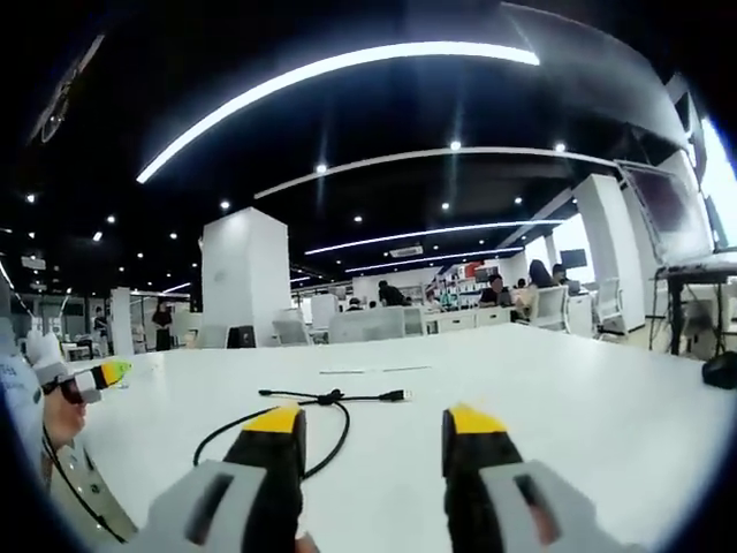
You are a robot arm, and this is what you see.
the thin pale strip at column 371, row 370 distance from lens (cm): 59
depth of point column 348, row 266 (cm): 567
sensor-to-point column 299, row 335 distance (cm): 273
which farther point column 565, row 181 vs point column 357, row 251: point column 357, row 251
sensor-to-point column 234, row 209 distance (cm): 321
